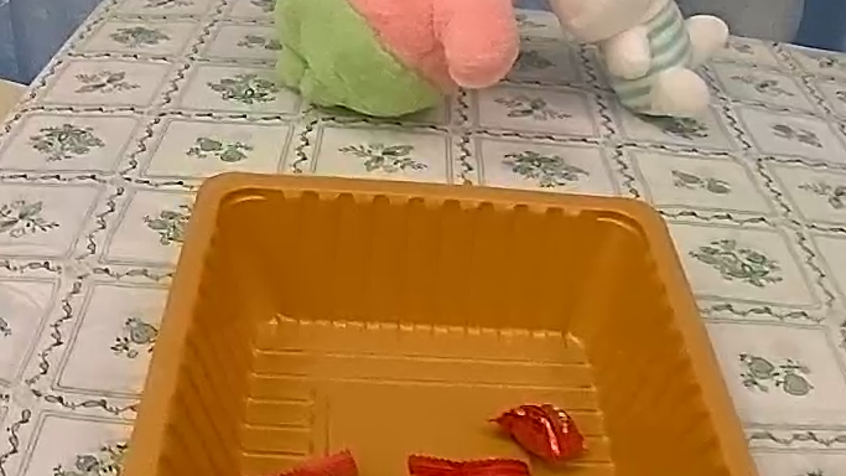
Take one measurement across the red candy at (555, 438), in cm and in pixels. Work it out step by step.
True size ≈ 3.5 cm
Edges: (514, 408), (580, 456)
Apparent size = √((580 − 514)² + (456 − 408)²) = 82 px
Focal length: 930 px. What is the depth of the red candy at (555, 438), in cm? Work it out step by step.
Depth = focal length × true size ÷ apparent size = 930 × 3.5 ÷ 82 = 39.7 cm
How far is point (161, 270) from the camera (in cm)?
45.0
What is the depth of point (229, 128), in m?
0.57
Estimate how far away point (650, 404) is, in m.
0.38
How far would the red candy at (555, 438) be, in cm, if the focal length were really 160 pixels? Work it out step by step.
Depth = focal length × true size ÷ apparent size = 160 × 3.5 ÷ 82 = 6.8 cm
